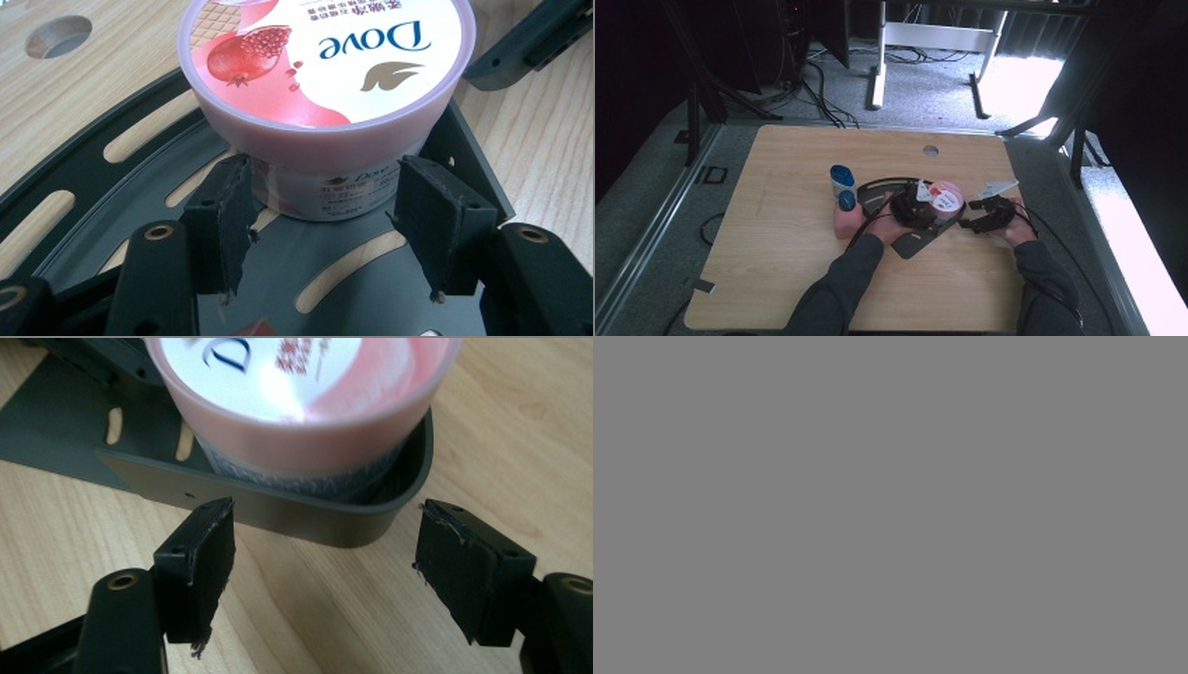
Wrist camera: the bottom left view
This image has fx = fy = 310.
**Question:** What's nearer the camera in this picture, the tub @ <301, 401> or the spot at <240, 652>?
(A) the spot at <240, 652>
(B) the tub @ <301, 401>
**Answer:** B

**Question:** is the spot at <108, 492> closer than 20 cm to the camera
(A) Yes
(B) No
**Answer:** A

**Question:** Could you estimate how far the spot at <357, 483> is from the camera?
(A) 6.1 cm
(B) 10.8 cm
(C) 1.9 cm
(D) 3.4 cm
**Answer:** B

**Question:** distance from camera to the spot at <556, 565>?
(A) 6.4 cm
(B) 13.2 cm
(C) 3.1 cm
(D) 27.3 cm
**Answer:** B

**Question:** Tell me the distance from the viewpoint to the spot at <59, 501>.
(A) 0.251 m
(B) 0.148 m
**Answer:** B

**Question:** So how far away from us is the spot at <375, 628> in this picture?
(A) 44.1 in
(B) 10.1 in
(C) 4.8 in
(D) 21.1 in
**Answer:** C

